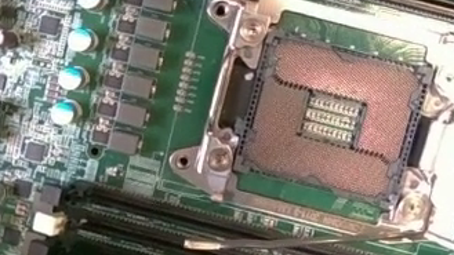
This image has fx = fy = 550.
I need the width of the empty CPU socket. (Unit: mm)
The empty CPU socket is roughly 58 millimeters across.
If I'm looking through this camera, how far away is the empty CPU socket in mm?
Seen from the camera, the empty CPU socket lies at a depth of 194 millimeters.
